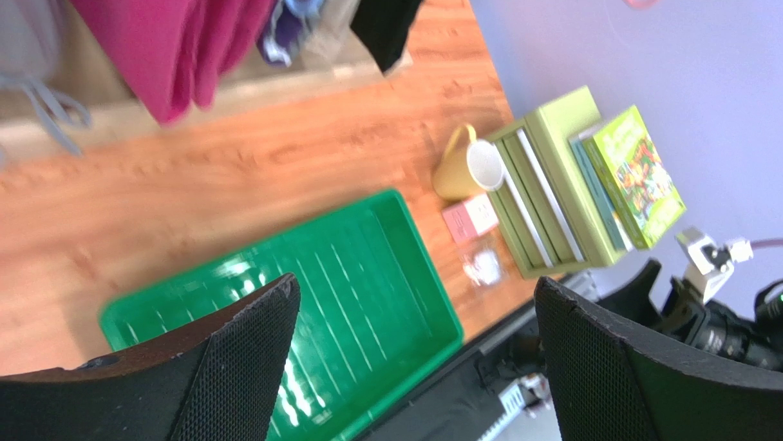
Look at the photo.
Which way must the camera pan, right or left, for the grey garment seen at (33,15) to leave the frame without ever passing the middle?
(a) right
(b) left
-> (a)
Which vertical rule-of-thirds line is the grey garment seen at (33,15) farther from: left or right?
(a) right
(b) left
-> (a)
